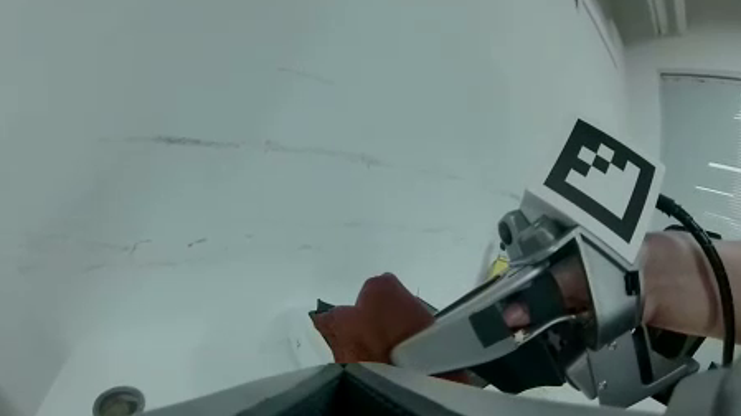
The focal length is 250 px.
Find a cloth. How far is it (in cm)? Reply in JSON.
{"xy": [380, 314], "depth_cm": 16.7}
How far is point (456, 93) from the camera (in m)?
0.413
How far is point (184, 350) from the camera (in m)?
0.333
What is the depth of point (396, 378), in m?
0.094
